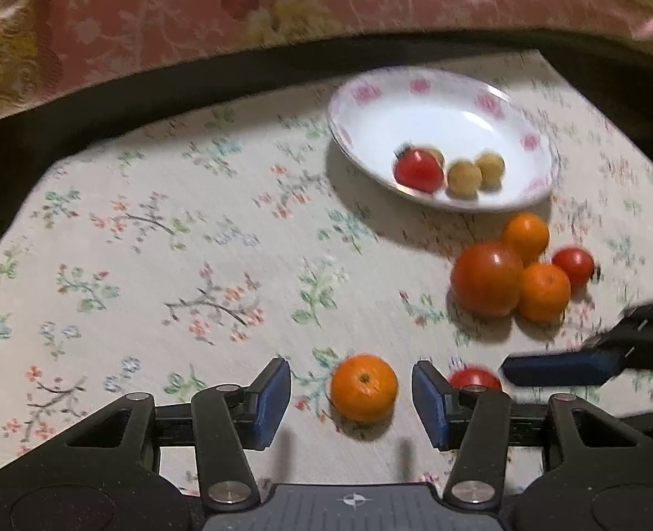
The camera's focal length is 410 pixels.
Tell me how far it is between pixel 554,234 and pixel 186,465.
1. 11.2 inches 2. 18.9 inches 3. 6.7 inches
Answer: 1.
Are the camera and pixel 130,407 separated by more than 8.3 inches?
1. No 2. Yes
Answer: 1.
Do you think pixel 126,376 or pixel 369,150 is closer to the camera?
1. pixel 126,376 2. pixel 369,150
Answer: 1.
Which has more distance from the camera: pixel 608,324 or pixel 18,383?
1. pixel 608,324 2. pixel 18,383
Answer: 1.
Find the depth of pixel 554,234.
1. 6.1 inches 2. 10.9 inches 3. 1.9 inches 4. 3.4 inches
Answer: 2.
